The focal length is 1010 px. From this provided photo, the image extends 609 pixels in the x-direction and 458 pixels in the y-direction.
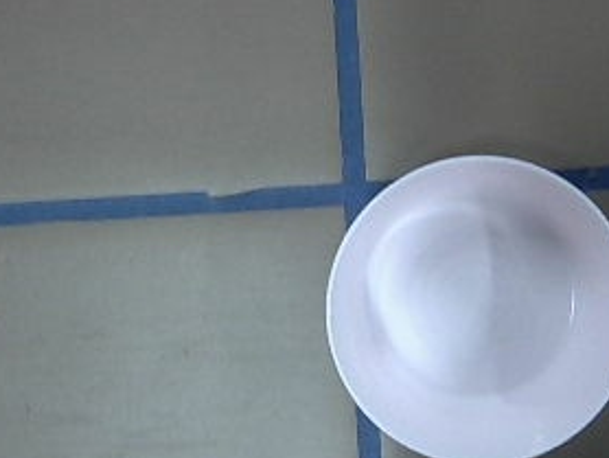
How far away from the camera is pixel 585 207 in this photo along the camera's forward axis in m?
0.40

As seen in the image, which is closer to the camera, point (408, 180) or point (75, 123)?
point (408, 180)

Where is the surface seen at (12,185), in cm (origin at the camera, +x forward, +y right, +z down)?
(45.4, -12.8, -1.9)

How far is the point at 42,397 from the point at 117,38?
161 mm

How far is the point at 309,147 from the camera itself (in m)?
0.44

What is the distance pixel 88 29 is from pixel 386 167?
5.63 inches

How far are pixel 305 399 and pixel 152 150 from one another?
12.8cm

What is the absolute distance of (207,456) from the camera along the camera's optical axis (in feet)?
1.46

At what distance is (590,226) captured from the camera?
0.41 metres

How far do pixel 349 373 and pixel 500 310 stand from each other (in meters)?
0.07

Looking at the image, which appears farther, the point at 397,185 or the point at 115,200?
the point at 115,200

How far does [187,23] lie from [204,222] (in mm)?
87

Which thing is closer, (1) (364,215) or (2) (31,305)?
(1) (364,215)

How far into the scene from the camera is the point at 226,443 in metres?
0.45

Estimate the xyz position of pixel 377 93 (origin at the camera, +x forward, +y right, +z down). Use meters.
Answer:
(0.435, 0.032, -0.058)

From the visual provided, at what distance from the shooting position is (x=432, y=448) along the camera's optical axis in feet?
1.39

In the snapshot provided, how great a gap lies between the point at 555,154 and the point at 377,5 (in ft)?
0.33

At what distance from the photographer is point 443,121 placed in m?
0.43

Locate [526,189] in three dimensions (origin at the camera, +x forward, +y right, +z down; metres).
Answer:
(0.417, 0.092, -0.016)

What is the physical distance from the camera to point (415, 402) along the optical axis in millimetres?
432

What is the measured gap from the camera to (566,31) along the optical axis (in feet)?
1.40
